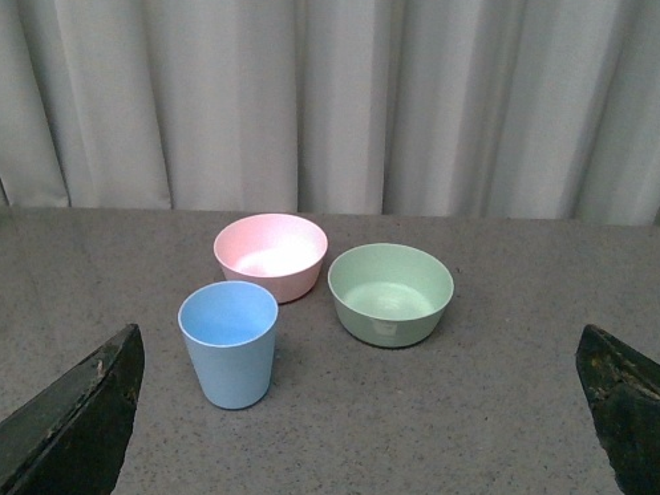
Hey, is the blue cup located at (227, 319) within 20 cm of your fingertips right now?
No
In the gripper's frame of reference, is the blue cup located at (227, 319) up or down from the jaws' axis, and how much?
23.0 cm down
